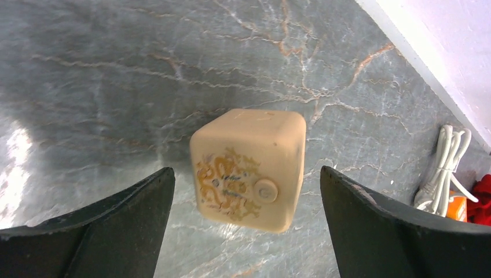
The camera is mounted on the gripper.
(1) If someone slid the tan cube socket @ (248, 147) over to the white power strip @ (432, 198), would it travel up or down in the frame?
Solution: down
(2) Which way along the image's horizontal axis does the white power strip @ (432, 198) need to go to meet the tan cube socket @ (248, 147)? Reply with left or right.
Solution: left
(3) The white power strip @ (432, 198) is the goal; which way does the tan cube socket @ (248, 147) move relative to the camera: farther or closer?
Solution: farther
